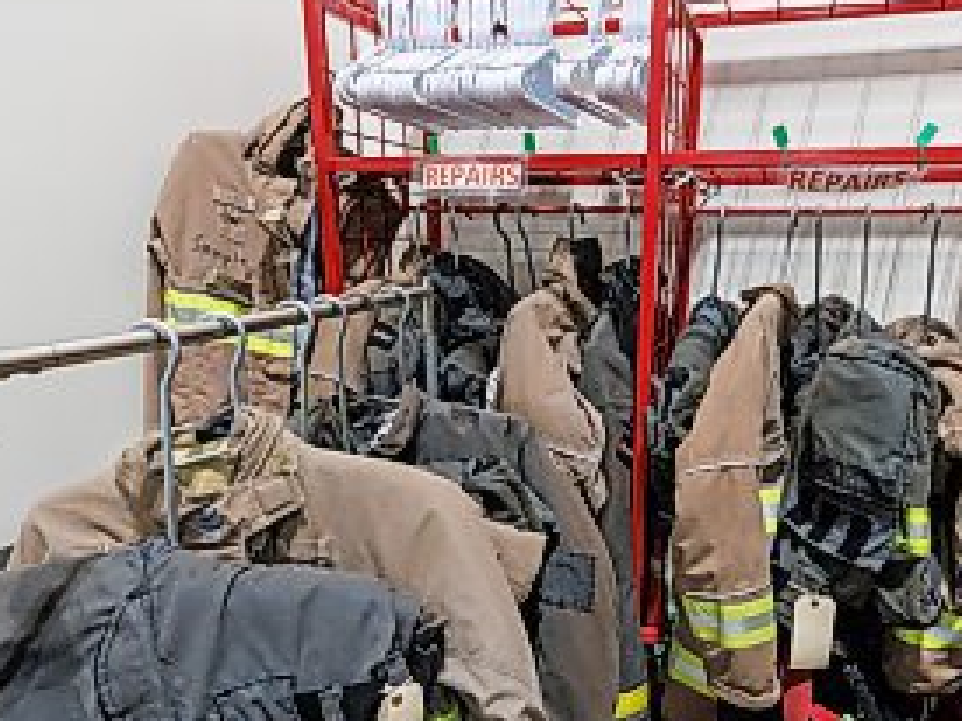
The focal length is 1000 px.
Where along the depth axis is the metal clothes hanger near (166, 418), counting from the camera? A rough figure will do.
Approx. 90 cm
